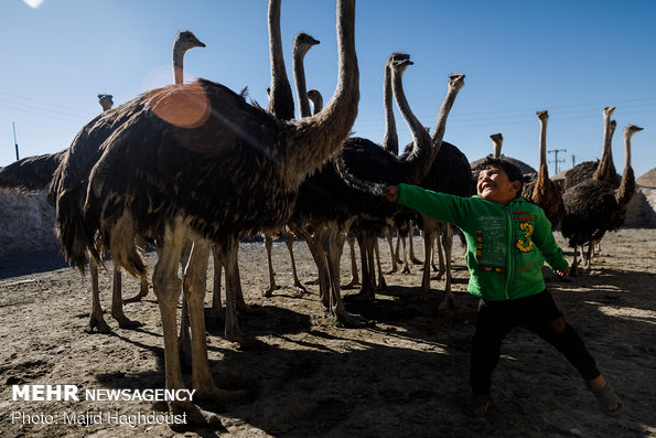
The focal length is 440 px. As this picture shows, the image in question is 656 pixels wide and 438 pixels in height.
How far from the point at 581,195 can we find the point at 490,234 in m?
5.71

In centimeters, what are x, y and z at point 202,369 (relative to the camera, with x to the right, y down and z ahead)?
(-78, 93, 276)

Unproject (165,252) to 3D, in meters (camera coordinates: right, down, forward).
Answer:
(-0.95, 0.19, 2.60)

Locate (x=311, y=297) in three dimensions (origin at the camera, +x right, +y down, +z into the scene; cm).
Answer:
(-22, 106, 602)

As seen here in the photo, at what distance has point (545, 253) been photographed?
2602 millimetres

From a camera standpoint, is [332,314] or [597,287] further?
[597,287]

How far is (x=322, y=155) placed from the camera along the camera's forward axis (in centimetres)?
305

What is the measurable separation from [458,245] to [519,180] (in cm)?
974

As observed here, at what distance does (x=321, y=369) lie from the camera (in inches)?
131

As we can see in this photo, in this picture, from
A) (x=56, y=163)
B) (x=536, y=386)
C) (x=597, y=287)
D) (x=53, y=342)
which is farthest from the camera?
(x=597, y=287)

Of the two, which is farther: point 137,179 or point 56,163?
point 56,163

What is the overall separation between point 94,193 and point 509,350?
10.6 ft

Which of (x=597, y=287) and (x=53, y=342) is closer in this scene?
(x=53, y=342)

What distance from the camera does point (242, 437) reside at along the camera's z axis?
2.37m

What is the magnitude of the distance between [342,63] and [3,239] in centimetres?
1231

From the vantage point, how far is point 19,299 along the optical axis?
6.13m

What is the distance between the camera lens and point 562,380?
116 inches

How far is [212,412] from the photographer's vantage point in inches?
105

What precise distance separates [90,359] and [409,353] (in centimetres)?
263

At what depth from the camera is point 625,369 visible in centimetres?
312

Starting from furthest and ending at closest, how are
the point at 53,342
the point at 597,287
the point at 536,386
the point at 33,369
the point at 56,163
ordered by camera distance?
the point at 597,287 → the point at 56,163 → the point at 53,342 → the point at 33,369 → the point at 536,386

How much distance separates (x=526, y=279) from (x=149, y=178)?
2164 millimetres

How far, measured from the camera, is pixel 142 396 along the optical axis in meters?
2.92
